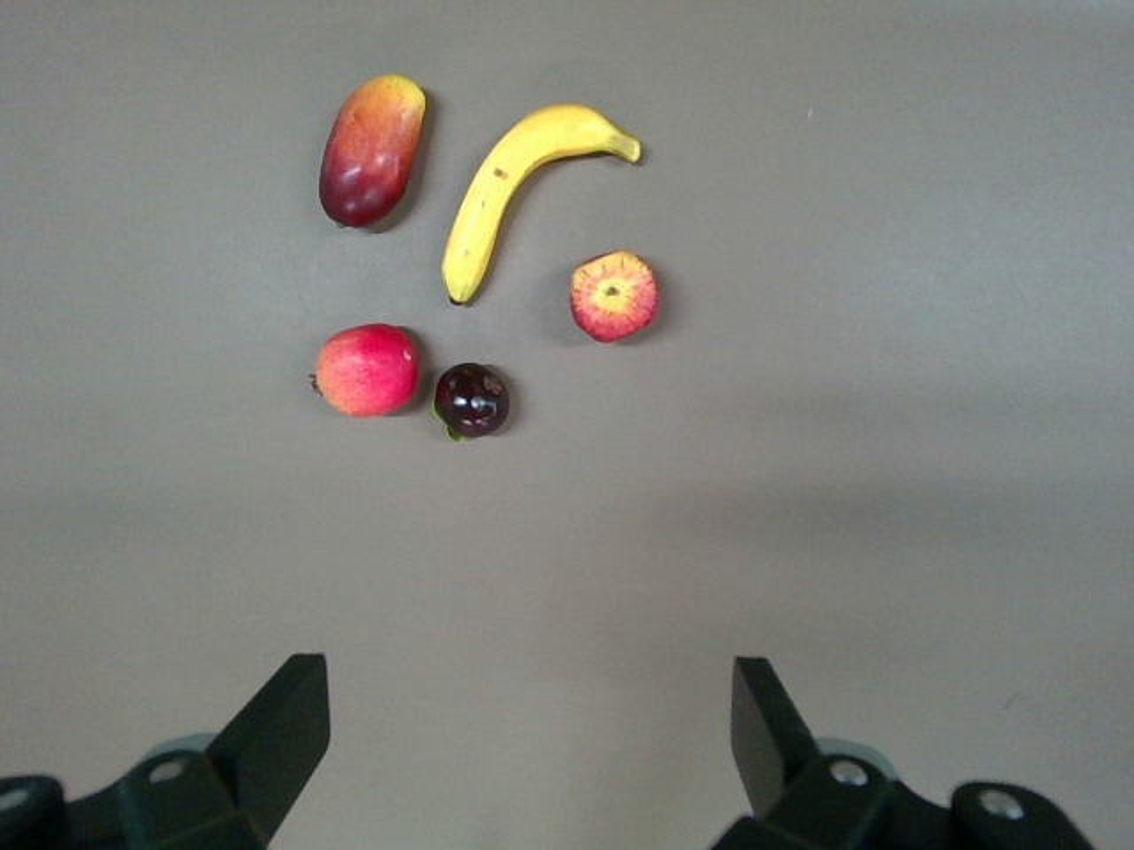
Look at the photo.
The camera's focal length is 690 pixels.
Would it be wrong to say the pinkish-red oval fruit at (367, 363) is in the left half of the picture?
no
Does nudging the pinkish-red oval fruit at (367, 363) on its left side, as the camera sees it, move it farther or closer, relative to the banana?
closer
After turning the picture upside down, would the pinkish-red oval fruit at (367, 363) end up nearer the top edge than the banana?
yes
